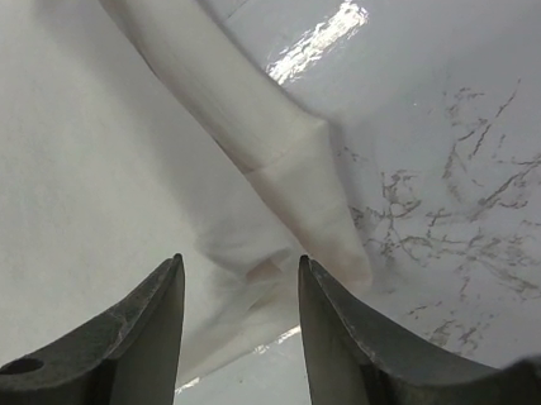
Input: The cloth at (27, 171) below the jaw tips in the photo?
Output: No.
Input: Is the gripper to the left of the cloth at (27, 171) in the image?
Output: No.
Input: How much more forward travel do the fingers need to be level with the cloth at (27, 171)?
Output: 0.050 metres.
